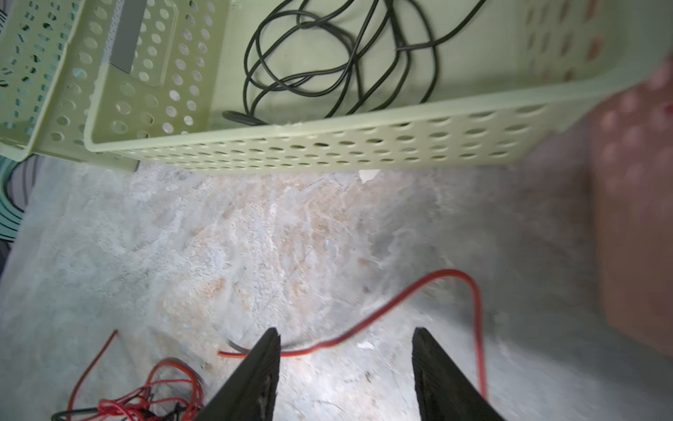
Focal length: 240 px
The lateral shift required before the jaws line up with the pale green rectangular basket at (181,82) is 6 inches to the left.
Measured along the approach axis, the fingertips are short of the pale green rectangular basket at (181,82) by 7 inches.
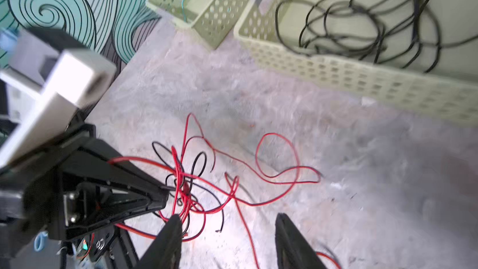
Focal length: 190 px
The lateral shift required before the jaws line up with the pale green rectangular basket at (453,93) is 8 inches to the right.
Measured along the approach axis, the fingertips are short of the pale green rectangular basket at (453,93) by 4 inches.
